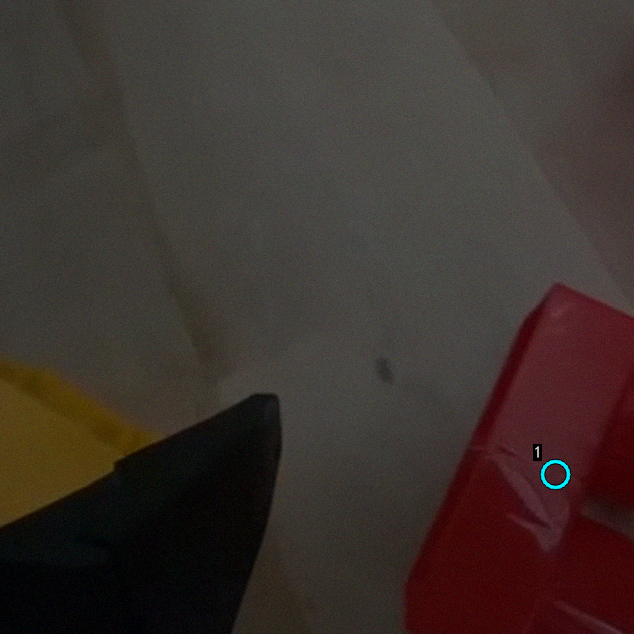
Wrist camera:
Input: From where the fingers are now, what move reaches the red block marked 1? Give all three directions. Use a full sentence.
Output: The end effector reaches the red block marked 1 with its fingertips after moving 1.3 cm to the right, 0.6 cm down and 0.8 cm back.
